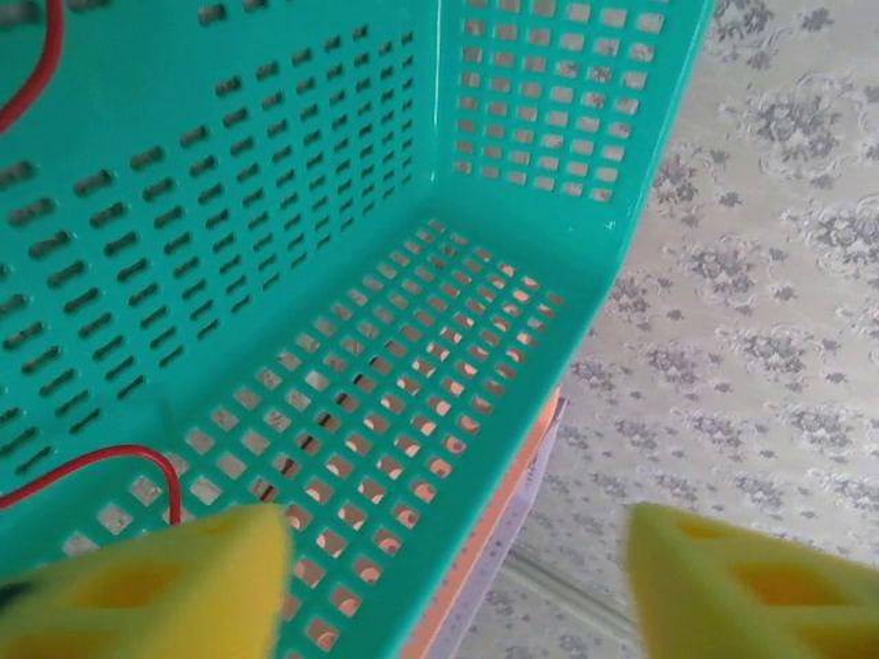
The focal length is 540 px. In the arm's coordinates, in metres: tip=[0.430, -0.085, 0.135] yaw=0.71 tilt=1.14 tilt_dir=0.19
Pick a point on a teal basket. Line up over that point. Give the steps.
Teal basket: pixel (550, 179)
Spot straight below the gripper: (26, 298)
Gap right in the image ≈ 0.228 m
Gap up in the image ≈ -0.096 m (as if seen from straight overhead; perspective puts the point's pixel above the landing spot)
Image right, in the arm's axes = (cos(yaw), sin(yaw)) = (cos(0.71), sin(0.71)) = (0.758, 0.652)
Image up, in the arm's axes = (-sin(yaw), cos(yaw)) = (-0.652, 0.758)
Move = gap right · image right + gap up · image up = 0.228 · (0.758, 0.652) + (-0.096) · (-0.652, 0.758) = (0.235, 0.076) m
Goal = tip + move = (0.430, -0.085) + (0.235, 0.076) = (0.665, -0.009) m
Distance to move = √(0.235² + 0.076²) = 0.247 m
Lined up before the move (within 0.02 m)? 0.247 ≥ 0.02, so no
